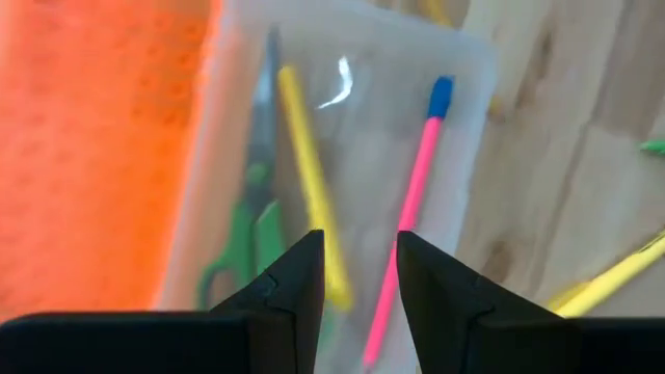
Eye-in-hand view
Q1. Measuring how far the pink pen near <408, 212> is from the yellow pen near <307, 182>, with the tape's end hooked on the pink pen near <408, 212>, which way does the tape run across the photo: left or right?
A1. left

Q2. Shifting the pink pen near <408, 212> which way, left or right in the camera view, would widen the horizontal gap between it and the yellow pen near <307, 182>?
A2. right

